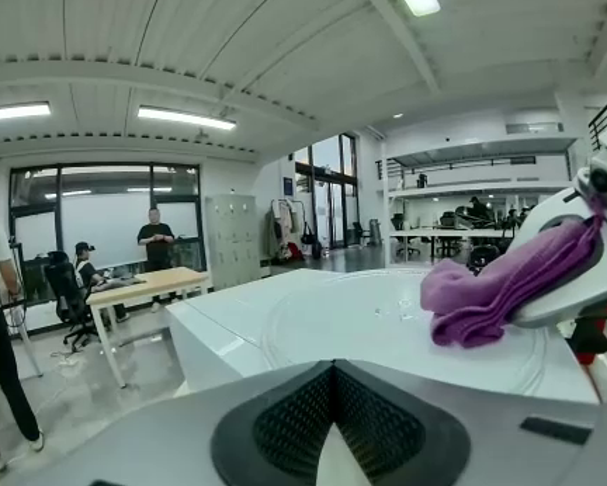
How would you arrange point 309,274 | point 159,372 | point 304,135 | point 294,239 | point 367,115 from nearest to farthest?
1. point 309,274
2. point 159,372
3. point 367,115
4. point 304,135
5. point 294,239

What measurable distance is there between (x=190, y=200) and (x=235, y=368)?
4.692 meters

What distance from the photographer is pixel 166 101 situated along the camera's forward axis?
7.691 feet

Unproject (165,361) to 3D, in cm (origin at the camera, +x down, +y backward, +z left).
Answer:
(117.5, -181.8, 145.0)

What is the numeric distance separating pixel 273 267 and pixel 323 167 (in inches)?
111.72

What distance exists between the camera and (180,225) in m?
4.031

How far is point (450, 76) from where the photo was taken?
1.848 meters

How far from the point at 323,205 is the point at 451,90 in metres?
3.933

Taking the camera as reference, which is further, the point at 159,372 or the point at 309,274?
the point at 159,372

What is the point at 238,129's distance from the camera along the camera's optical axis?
3549 mm

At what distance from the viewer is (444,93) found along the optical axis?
1.959 meters

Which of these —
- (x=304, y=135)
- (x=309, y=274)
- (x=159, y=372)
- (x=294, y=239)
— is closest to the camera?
(x=309, y=274)

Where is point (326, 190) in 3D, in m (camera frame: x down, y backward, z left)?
(-1.392, -5.482, -0.591)

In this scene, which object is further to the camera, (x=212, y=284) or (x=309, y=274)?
(x=212, y=284)

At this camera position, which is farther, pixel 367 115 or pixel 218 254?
pixel 218 254

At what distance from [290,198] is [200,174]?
2.243 meters

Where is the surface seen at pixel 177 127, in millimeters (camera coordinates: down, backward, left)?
(-1921, -3106, 2105)

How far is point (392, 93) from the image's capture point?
2.417 m

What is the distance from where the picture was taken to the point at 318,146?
5.285 metres

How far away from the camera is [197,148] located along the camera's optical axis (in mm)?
3865

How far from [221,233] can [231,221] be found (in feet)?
1.000

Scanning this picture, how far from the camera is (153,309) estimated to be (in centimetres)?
313.9

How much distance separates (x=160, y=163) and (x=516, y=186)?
5.240m
